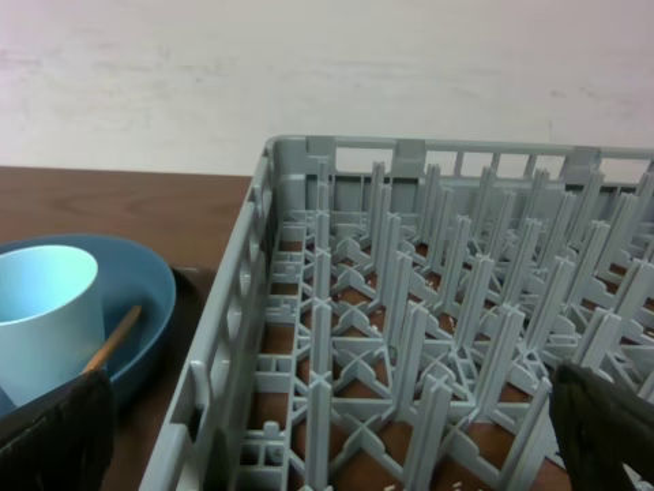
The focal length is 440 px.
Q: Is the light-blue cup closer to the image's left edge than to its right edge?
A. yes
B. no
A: A. yes
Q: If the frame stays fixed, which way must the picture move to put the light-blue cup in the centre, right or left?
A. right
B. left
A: A. right
